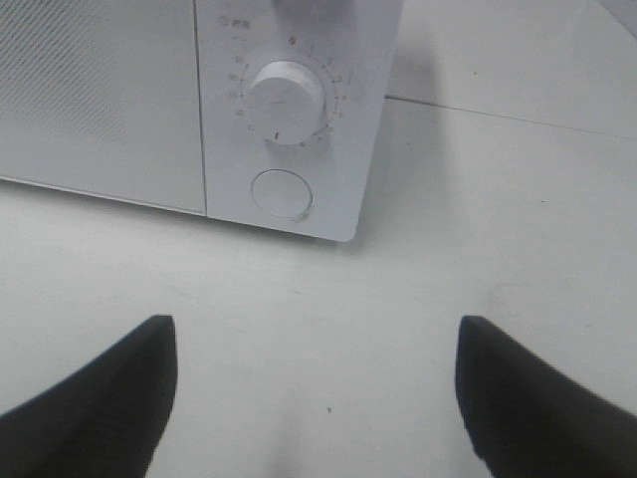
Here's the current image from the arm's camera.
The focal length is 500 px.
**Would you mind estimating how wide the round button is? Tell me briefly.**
Around 36mm, I'd say.

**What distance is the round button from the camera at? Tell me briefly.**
About 288mm from the camera.

